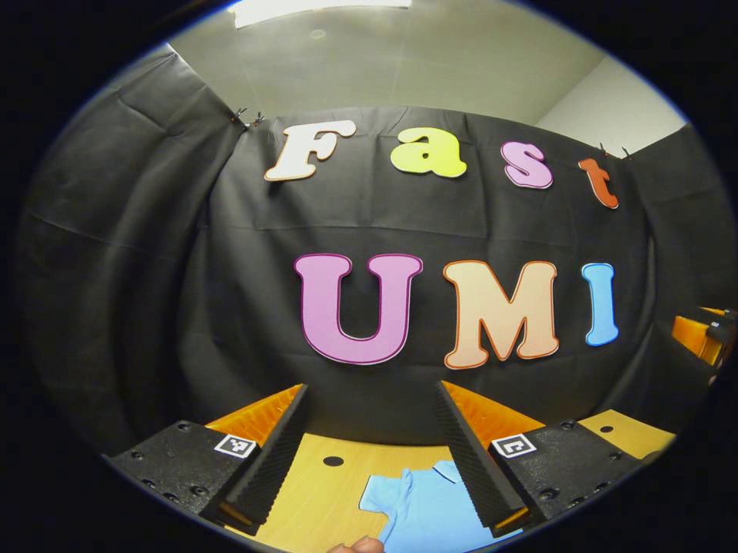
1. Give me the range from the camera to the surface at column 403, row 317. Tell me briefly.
Close to 21.3 inches.
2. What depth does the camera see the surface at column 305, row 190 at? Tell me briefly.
25.0 inches or so.
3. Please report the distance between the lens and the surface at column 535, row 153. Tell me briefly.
Maybe 24.6 inches.
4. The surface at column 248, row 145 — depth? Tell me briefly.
That's 28.3 inches.
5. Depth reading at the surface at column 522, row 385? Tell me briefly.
Around 18.9 inches.
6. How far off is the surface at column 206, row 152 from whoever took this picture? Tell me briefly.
The surface at column 206, row 152 sits about 24.6 inches away.
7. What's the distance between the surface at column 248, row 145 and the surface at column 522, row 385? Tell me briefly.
They're about 49.0 inches apart.
